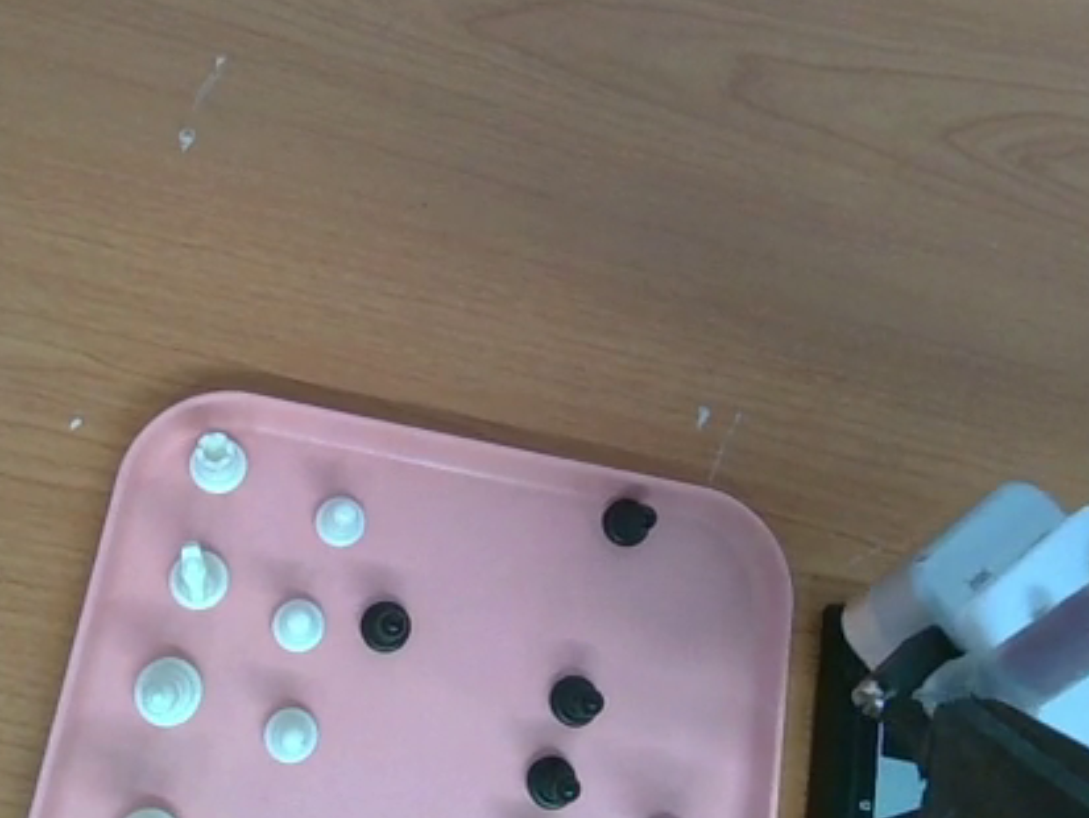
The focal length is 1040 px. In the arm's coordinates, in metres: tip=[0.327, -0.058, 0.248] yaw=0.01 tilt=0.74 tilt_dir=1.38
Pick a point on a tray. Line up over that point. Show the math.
Tray: at (449, 782)
Going straight down, the gripper lands at: (311, 718)
Gap right in the picture ≈ 0.043 m
Gap up in the picture ≈ -0.018 m
Picture right, in the arm's axes = (cos(yaw), sin(yaw)) = (cos(0.01), sin(0.01)) = (1.000, 0.010)
Picture up, in the arm's axes = (-sin(yaw), cos(yaw)) = (-0.010, 1.000)
Move = gap right × picture right + gap up × picture up = 0.043 × (1.000, 0.010) + (-0.018) × (-0.010, 1.000) = (0.043, -0.018) m
New position = tip + move = (0.327, -0.058) + (0.043, -0.018) = (0.370, -0.076) m
Length of the move = √(0.043² + (-0.018)²) = 0.047 m
Lined up already (within 0.02 m)? 0.047 ≥ 0.02, so no
